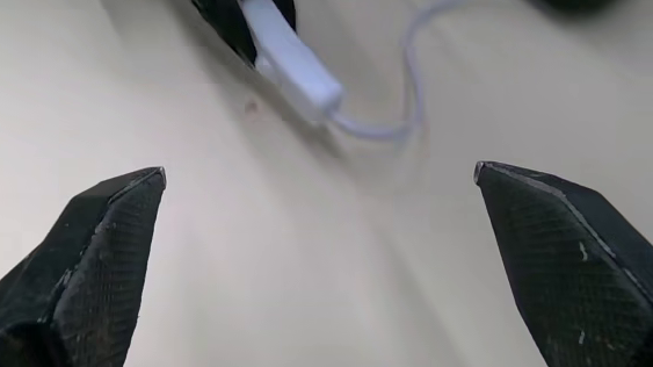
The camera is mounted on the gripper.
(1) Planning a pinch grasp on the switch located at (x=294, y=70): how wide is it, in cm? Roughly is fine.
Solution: It's about 2 centimetres across.
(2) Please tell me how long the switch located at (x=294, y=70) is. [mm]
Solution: I make the switch located at (x=294, y=70) about 62 millimetres.
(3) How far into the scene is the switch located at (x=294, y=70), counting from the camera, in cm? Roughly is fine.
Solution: Looks like 19 centimetres.
